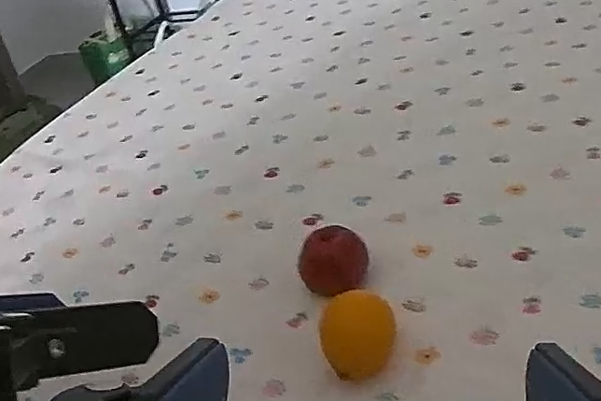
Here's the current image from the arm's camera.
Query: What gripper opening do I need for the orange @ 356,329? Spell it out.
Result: Two centimetres
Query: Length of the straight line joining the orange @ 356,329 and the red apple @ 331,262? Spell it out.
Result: Four centimetres
